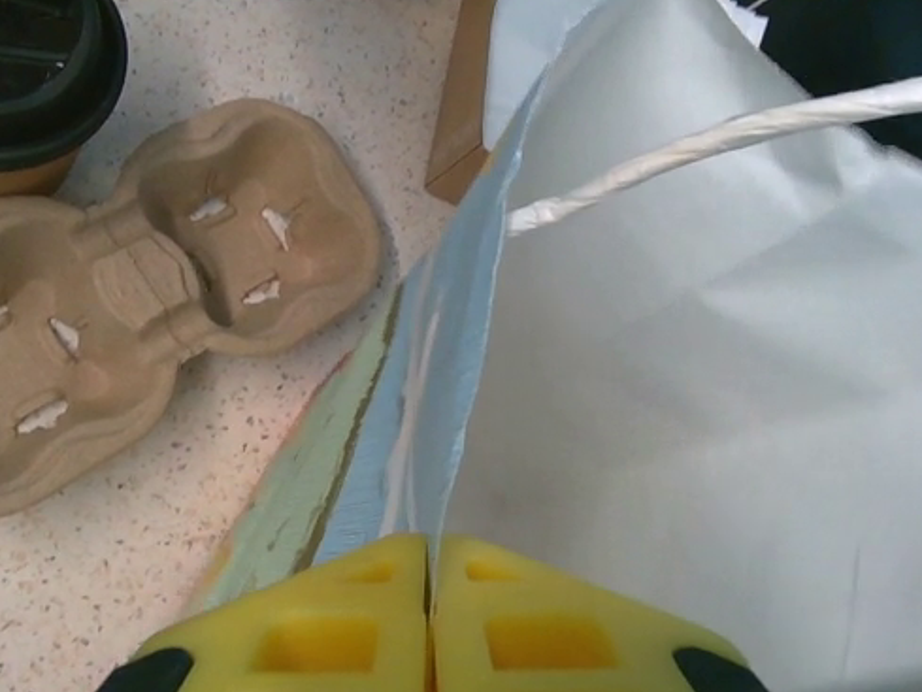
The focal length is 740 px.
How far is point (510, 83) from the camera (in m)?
0.41
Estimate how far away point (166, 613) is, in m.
0.30
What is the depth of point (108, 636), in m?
0.29
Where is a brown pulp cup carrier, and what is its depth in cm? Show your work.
Position in the image: (6, 340)
Endpoints: (38, 199), (161, 413)
Apparent span = √((161 − 38)² + (413 − 199)²) = 247 px
Actual span ≈ 9.3 cm
Depth = focal length × actual span / apparent span = 740 × 9.3 / 247 = 27.9 cm
